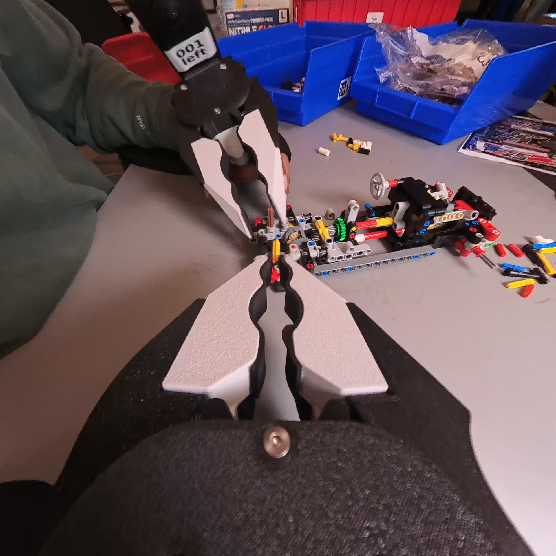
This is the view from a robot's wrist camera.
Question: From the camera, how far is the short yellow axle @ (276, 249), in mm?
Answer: 146 millimetres

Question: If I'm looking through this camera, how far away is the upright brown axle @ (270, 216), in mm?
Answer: 195 millimetres

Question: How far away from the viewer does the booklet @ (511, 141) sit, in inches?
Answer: 14.2 inches

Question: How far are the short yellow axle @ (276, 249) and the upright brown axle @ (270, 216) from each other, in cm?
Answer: 5.9 centimetres

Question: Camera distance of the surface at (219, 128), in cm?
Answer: 22.0 centimetres

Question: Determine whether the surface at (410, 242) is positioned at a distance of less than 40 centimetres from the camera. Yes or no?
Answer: Yes

